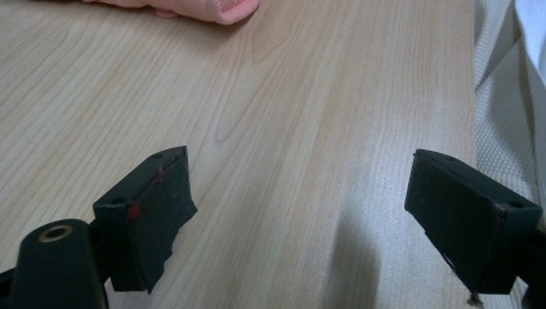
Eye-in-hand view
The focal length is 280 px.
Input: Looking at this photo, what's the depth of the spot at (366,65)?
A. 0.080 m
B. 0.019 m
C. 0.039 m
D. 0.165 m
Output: D. 0.165 m
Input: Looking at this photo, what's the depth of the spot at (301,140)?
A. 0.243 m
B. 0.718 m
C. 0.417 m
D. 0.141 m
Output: D. 0.141 m
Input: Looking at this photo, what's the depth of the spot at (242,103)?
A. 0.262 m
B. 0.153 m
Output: B. 0.153 m
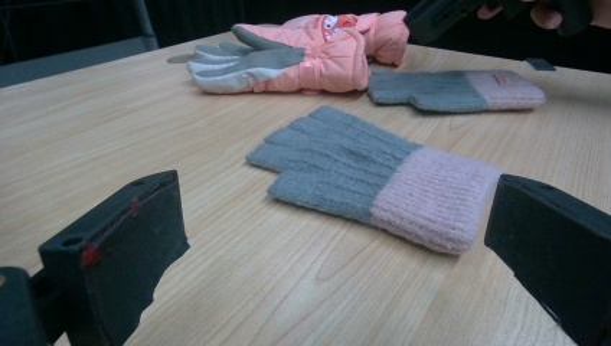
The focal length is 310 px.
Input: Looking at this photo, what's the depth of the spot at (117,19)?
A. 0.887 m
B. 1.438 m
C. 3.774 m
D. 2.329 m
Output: B. 1.438 m
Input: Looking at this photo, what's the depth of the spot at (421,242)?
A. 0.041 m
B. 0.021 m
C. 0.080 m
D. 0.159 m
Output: D. 0.159 m
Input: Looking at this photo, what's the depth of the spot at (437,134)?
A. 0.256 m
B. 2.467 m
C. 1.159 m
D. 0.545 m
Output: A. 0.256 m
